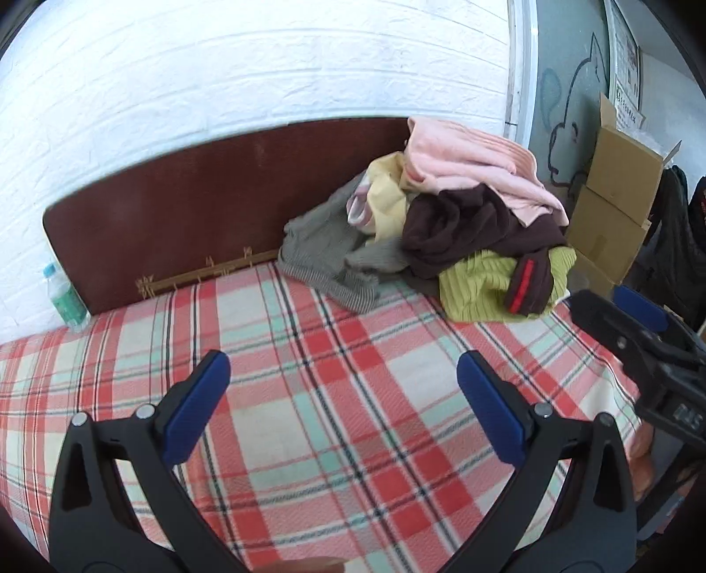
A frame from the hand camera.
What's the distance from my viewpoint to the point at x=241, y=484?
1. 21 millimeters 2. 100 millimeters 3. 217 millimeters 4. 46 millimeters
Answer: 3
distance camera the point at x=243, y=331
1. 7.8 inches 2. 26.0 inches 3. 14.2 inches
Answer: 3
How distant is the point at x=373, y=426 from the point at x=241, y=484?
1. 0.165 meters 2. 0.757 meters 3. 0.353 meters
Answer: 1
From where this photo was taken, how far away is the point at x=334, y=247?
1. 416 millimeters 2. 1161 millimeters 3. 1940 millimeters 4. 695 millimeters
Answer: 1
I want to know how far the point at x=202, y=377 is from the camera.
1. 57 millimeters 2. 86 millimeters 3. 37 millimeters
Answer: 2
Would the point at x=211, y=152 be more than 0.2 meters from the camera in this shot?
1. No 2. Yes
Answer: 2
